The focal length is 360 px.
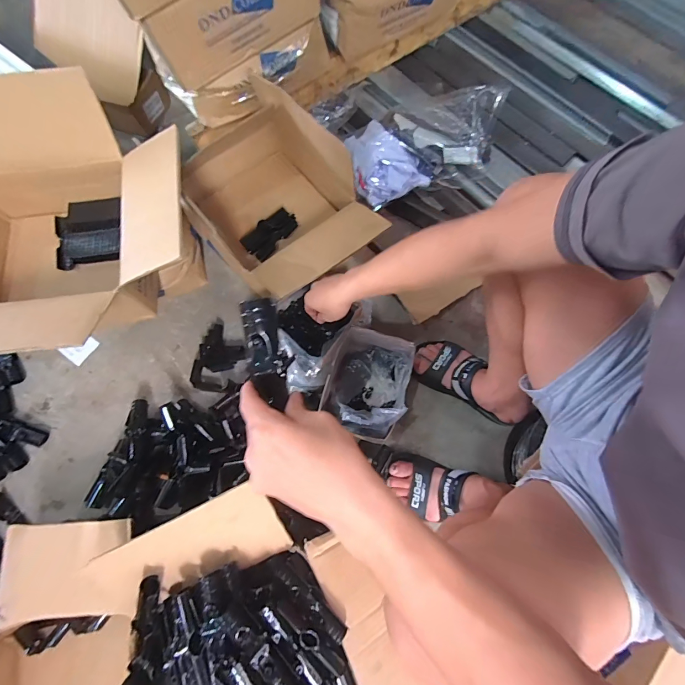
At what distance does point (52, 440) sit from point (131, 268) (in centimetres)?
47.4

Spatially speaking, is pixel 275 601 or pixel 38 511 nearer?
pixel 275 601

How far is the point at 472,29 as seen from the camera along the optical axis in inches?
37.76

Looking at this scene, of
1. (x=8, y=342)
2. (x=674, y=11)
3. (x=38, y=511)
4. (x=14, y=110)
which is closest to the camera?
(x=8, y=342)

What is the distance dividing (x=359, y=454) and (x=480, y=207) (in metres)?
0.786

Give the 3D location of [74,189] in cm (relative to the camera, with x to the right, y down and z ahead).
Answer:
(-53.8, -30.7, 71.9)

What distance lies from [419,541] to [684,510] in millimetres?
211

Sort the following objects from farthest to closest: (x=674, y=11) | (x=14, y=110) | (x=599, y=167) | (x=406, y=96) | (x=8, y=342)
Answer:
1. (x=674, y=11)
2. (x=406, y=96)
3. (x=14, y=110)
4. (x=8, y=342)
5. (x=599, y=167)

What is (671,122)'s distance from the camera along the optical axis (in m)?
0.878

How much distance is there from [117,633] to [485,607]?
74.0 cm

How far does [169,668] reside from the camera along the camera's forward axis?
0.503m

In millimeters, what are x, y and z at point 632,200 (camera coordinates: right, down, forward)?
(224, -109, 276)

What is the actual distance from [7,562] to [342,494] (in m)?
0.695

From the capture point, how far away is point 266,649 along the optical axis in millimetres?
475

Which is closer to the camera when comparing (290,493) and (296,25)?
(290,493)

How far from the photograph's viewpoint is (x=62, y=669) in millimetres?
615

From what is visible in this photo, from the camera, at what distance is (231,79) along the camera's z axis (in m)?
0.704

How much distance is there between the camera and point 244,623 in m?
0.482

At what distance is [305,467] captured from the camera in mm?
268

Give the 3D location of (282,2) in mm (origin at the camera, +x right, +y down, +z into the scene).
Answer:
(-107, -606, 638)

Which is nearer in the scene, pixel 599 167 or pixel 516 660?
pixel 516 660

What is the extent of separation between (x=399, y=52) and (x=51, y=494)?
4.325ft

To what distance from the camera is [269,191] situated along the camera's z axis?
0.853 metres
